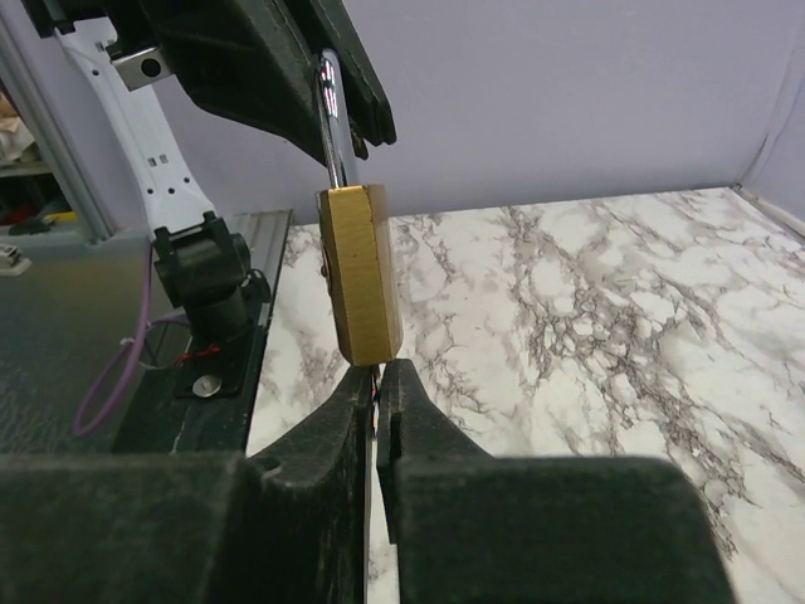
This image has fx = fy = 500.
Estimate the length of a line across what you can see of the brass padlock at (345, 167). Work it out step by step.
True size ~ 7.6 cm
Edges: (331, 50), (370, 363)
Size in pixels = sqrt((370 - 331)**2 + (363 - 50)**2) = 315 px
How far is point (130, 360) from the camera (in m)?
0.541
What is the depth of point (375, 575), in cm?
10.2
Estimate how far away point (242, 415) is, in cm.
48.5
